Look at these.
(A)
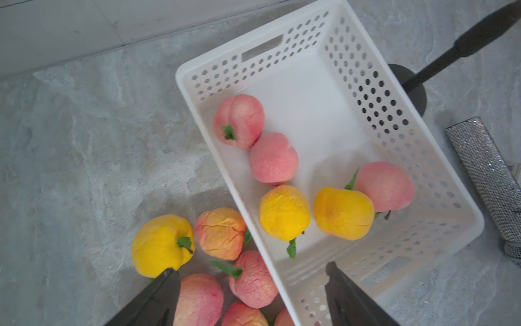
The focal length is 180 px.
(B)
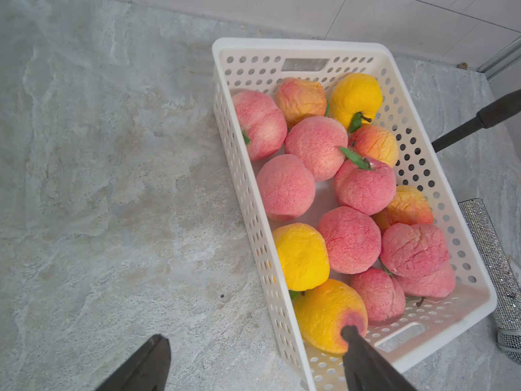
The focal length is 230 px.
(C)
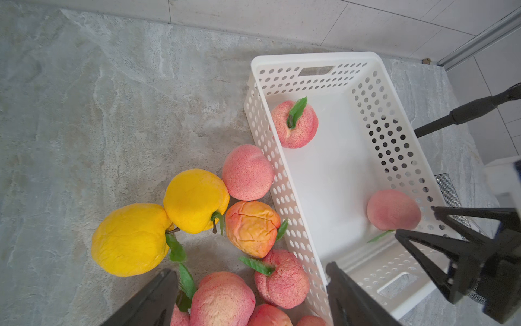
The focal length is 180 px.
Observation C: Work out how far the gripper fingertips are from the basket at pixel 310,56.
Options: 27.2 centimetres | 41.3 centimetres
27.2 centimetres
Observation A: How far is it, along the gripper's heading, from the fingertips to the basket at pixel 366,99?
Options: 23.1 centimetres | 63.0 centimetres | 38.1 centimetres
23.1 centimetres
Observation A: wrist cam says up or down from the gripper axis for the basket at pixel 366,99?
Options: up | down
up
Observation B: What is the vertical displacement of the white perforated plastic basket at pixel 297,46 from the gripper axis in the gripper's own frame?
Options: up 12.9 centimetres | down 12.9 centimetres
up 12.9 centimetres
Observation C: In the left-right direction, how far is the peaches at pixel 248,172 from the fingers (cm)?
Left 0.7 centimetres
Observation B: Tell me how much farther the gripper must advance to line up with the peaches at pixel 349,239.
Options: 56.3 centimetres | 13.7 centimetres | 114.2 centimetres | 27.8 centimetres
13.7 centimetres
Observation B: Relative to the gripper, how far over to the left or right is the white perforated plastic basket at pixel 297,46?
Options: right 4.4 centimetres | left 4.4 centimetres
right 4.4 centimetres
